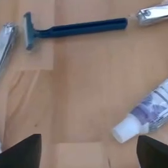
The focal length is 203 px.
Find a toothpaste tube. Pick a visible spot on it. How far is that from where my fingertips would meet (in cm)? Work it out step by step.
Where the fingertips would meet: at (93, 141), depth ≈ 10.9 cm
Toothpaste tube: at (163, 106), depth ≈ 17.5 cm
Forward = object depth - fingertip depth = 17.5 - 10.9 = 6.6 cm
Right of the fingertips ≈ 6.7 cm
Down from the fingertips ≈ -1.9 cm
Total distance = √(forward² + right² + down²) = √(6.6² + 6.7² + (-1.9)²) = 9.6 cm
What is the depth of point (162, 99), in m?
0.179
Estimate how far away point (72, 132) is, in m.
0.189
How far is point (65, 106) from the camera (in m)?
0.199
